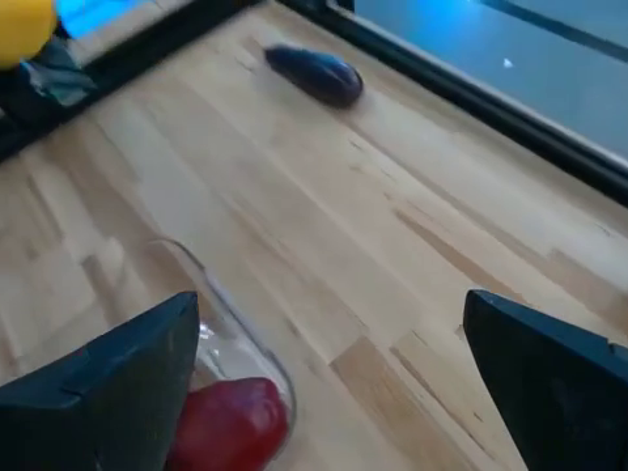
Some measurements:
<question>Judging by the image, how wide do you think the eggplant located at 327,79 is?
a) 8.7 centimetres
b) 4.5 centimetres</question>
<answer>b) 4.5 centimetres</answer>
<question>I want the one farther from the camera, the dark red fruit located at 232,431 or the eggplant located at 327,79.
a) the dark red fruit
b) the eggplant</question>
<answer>b) the eggplant</answer>
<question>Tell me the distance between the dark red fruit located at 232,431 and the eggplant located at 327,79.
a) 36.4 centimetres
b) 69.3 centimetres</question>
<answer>a) 36.4 centimetres</answer>
